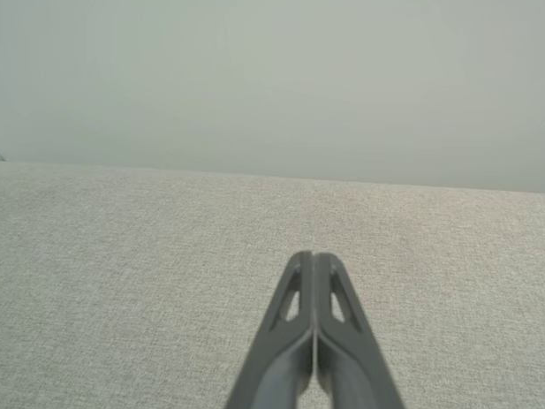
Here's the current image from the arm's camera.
- Check: the spot at [289, 64] nearer than 50 cm to camera?
- nope
- What distance is the spot at [194, 236] from the camera at?
- Roughly 39 cm.
- Estimate the real-world distance between the spot at [397, 276] and the spot at [194, 236].
- I get 18 cm.
